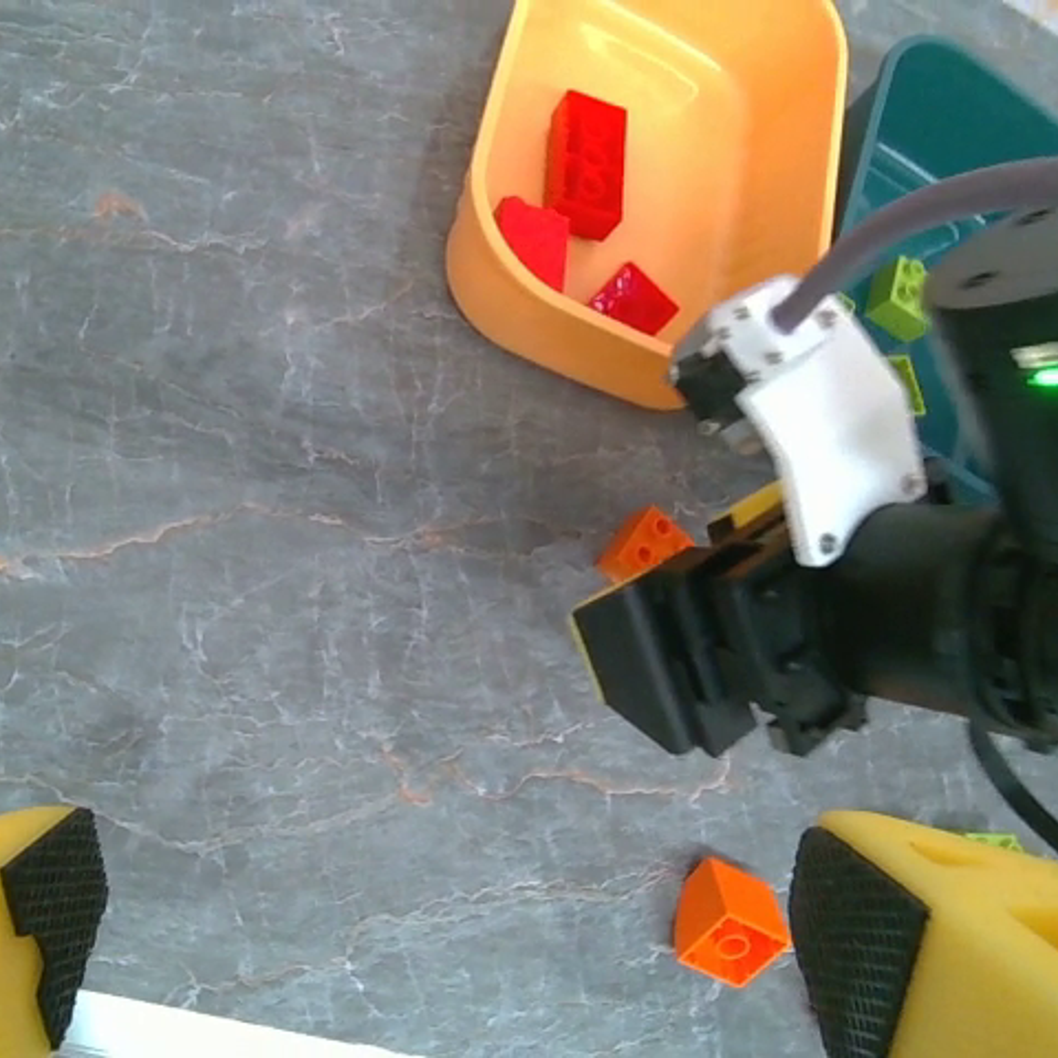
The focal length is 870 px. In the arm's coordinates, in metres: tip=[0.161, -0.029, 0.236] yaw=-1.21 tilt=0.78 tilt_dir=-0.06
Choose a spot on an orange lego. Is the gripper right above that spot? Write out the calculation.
Orange lego: at (728, 931)
Spot straight below the gripper: (208, 784)
Error right in the picture ≈ 0.196 m
Error up in the picture ≈ -0.058 m
Picture right, in the arm's axes = (cos(yaw), sin(yaw)) = (cos(-1.21), sin(-1.21)) = (0.353, -0.936)
Picture up, in the arm's axes = (-sin(yaw), cos(yaw)) = (0.936, 0.353)
Move = error right * picture right + error up * picture up = 0.196 * (0.353, -0.936) + (-0.058) * (0.936, 0.353) = (0.015, -0.204) m
Target = tip + move = (0.161, -0.029) + (0.015, -0.204) = (0.176, -0.233) m
Distance to move = sqrt(0.015^2 + (-0.204)^2) = 0.205 m
Lined up (within 0.02 m)? 0.205 >= 0.02, so no
